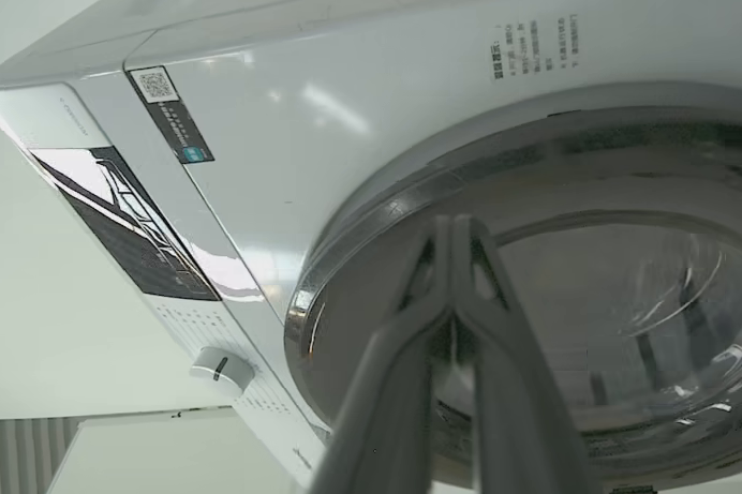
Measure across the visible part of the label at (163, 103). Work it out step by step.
Real span ≈ 6.2 cm
Opposite edges: (144, 69), (196, 162)
Span in the image = √((196 − 144)² + (162 − 69)²) = 107 px
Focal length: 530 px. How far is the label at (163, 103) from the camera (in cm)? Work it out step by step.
Depth = focal length × real span / span in the image = 530 × 6.2 / 107 = 30.7 cm
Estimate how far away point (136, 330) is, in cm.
133.5
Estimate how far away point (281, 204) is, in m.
0.355
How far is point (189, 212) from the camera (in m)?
0.367
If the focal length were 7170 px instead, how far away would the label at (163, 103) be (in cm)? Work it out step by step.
Depth = focal length × real span / span in the image = 7170 × 6.2 / 107 = 415.5 cm
